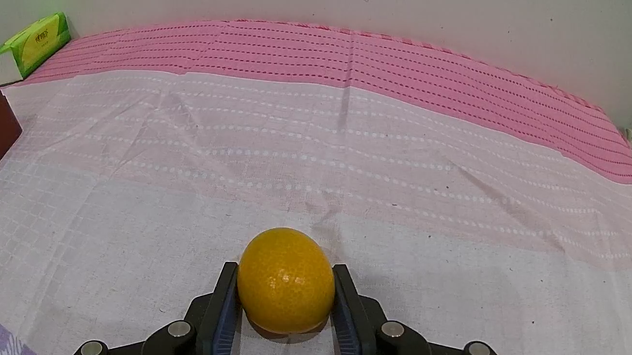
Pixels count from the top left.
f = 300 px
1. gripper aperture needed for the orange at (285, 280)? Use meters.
0.034 meters.
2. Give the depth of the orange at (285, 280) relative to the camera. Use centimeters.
9.5 centimeters.
